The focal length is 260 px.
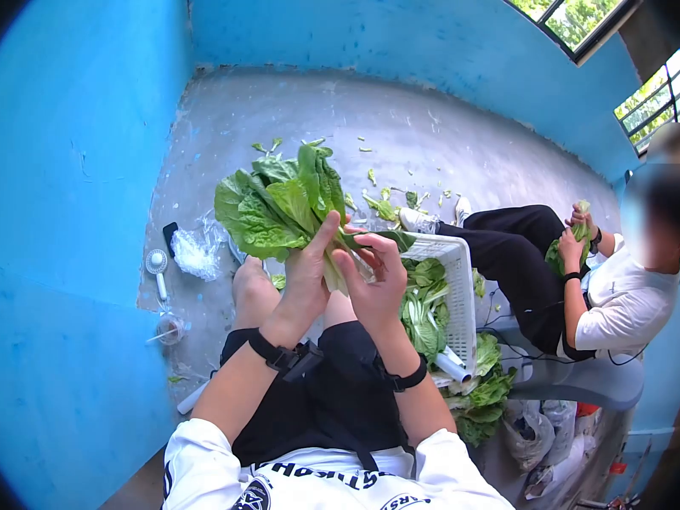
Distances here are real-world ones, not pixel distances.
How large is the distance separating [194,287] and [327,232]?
0.845 metres

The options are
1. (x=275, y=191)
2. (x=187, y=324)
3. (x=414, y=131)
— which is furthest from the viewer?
(x=414, y=131)

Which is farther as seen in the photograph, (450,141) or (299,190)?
(450,141)

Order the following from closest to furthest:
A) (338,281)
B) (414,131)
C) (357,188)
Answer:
(338,281) → (357,188) → (414,131)

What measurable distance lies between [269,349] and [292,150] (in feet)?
3.615

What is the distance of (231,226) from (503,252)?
3.042ft

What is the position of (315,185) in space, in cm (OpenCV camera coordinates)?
(-3.0, -8.6, 31.6)

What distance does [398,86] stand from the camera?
5.027ft

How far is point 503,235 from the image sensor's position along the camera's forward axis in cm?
85.2

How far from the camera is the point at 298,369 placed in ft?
1.174

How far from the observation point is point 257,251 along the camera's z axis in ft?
1.138

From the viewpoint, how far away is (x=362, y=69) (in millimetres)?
1413

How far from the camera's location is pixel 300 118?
4.127 ft

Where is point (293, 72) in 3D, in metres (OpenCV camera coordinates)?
(-0.278, -1.120, 1.295)

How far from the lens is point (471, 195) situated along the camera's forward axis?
1.388 meters

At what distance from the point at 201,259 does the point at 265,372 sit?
2.459 ft

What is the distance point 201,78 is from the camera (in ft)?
3.727

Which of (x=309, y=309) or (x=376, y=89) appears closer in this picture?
(x=309, y=309)

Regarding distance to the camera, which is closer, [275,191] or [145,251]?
[275,191]

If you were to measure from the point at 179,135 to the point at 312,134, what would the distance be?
0.702 m

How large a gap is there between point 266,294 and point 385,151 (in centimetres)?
113.3

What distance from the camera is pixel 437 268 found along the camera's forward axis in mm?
1055

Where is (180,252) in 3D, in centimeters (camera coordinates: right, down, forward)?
(-61.6, -0.9, 87.8)
